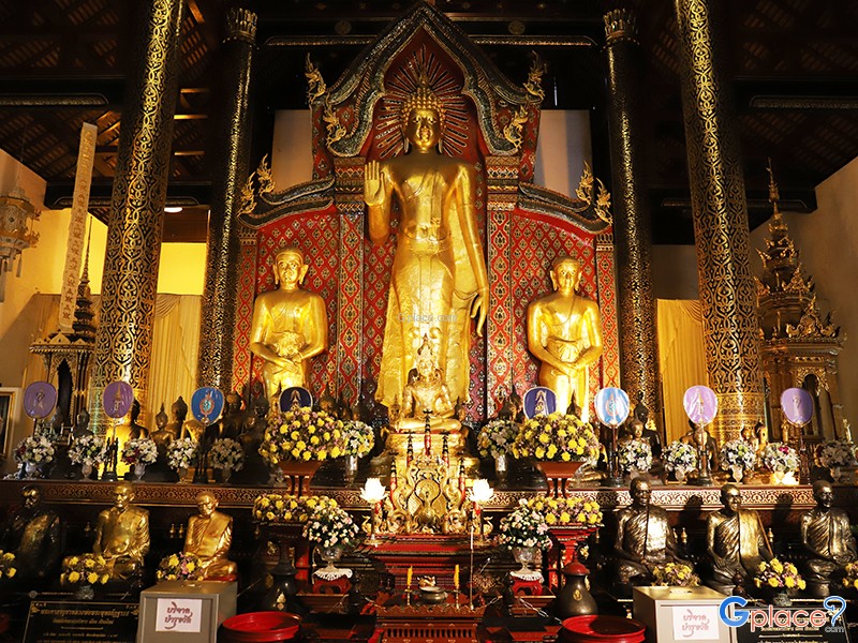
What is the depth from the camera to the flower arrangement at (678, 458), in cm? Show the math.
Opposite edges: (663, 456), (697, 456)
True size across the line of sight: about 30.4 cm
Size in pixels = 697 - 663 = 34 px
Focal length: about 730 px
Depth = focal length * true size / size in pixels = 730 * 30.4 / 34 = 652.7 cm
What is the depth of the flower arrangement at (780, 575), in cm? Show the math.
Opposite edges: (753, 578), (805, 582)
True size across the line of sight: about 35.7 cm
Size in pixels = sqrt((805 - 753)^2 + (582 - 578)^2) = 52 px
Depth = focal length * true size / size in pixels = 730 * 35.7 / 52 = 501.2 cm
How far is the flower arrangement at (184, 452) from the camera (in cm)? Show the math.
Opposite edges: (184, 438), (184, 469)
True size across the line of sight: about 28.8 cm
Size in pixels = 469 - 438 = 31 px
Depth = focal length * true size / size in pixels = 730 * 28.8 / 31 = 678.2 cm
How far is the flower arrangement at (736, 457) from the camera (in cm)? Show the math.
Opposite edges: (720, 455), (756, 455)
True size across the line of sight: about 31.6 cm
Size in pixels = 756 - 720 = 36 px
Depth = focal length * true size / size in pixels = 730 * 31.6 / 36 = 640.8 cm
